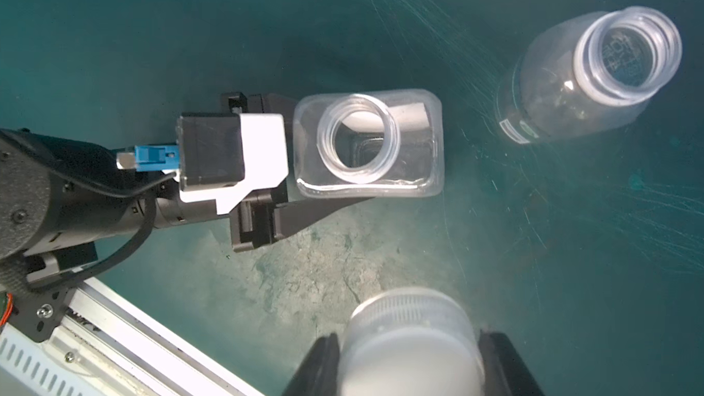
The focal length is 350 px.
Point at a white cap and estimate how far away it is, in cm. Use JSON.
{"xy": [412, 363], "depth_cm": 8.3}
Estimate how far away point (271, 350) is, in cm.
33.3
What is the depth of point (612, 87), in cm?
16.0
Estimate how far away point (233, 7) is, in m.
0.35
